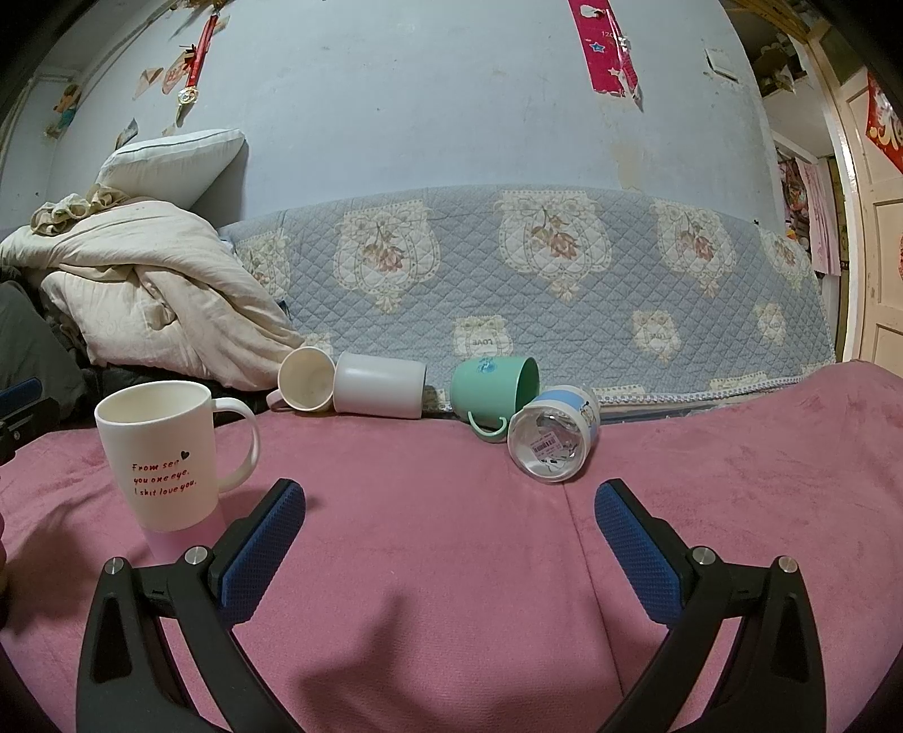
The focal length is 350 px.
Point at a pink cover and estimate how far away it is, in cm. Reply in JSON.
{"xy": [437, 594], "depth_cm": 17.4}
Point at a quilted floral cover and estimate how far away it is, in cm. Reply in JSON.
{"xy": [638, 299], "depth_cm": 50.6}
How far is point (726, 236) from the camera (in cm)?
47.7
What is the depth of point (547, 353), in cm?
51.3
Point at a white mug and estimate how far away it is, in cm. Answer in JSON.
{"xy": [371, 385], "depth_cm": 41.0}
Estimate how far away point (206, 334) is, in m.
0.357
